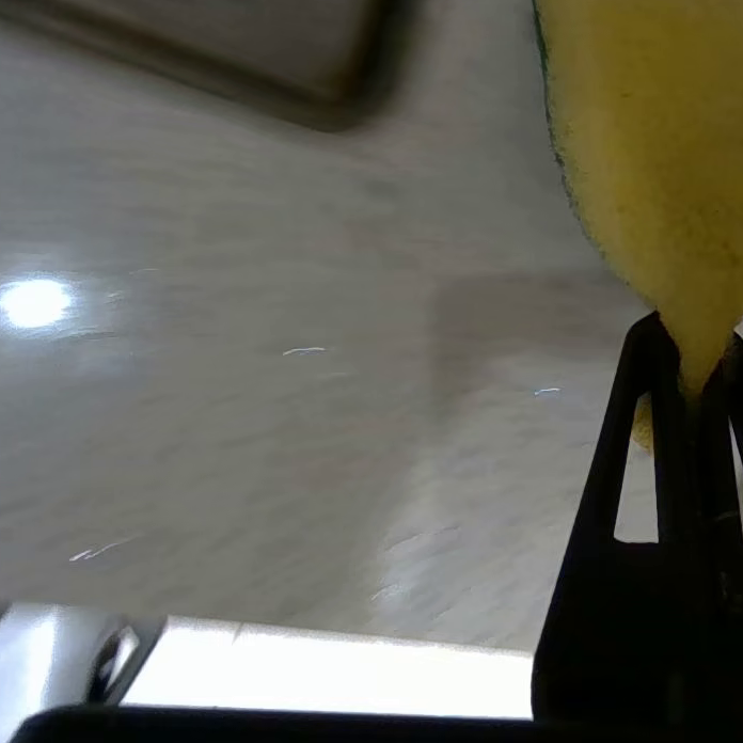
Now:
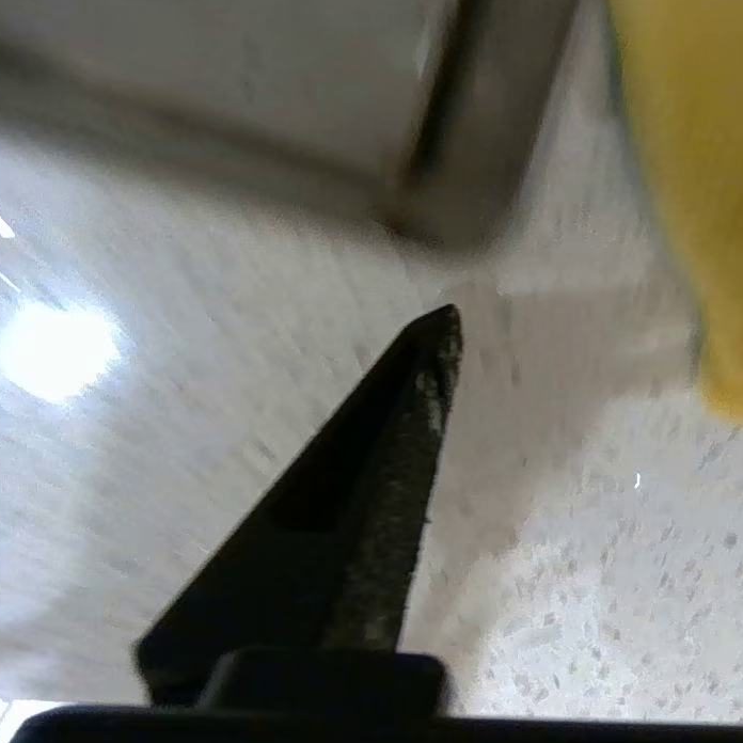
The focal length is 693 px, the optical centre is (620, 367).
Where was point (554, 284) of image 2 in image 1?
[432, 167]
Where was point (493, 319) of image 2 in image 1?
[362, 205]
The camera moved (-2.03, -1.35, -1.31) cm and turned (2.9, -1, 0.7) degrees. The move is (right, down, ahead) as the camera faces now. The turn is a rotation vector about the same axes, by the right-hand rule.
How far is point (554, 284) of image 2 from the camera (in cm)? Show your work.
Same point in image 1: (432, 167)
Lens distortion: small
Without the rotation = (432, 167) rotated by (-2.9, 1, -0.7) degrees = (445, 207)
Parallax in x = 445 - 554 = -109 px
Pixels from centre = 445 - 620 = -175 px
Depth = (focal length * move right - pixels from centre * move ahead) / parallax = (693 * (-2.03) - (-175) * (-1.31)) / (-109) = (-1406.79 - 229.25) / (-109) = -1636.04 / (-109) = 15.0 cm
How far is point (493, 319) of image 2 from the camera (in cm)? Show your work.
Same point in image 1: (362, 205)
Lens distortion: small
Without the rotation = (362, 205) rotated by (-2.9, 1, -0.7) degrees = (377, 246)
Parallax in x = 377 - 493 = -116 px
Pixels from centre = 377 - 620 = -243 px
Depth = (focal length * move right - pixels from centre * move ahead) / parallax = (693 * (-2.03) - (-243) * (-1.31)) / (-116) = (-1406.79 - 318.33) / (-116) = -1725.12 / (-116) = 14.9 cm
